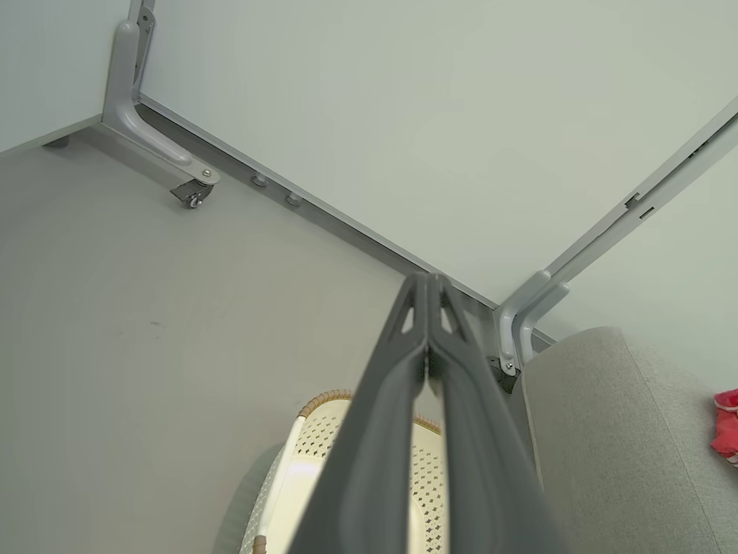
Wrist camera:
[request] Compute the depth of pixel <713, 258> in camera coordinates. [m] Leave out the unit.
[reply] 0.773
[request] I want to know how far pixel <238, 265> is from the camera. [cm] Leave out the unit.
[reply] 72.9
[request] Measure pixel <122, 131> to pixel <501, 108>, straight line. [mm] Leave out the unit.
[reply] 672
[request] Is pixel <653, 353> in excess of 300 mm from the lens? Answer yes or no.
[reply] yes
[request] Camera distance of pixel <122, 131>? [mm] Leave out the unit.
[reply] 680
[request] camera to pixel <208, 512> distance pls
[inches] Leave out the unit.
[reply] 18.5
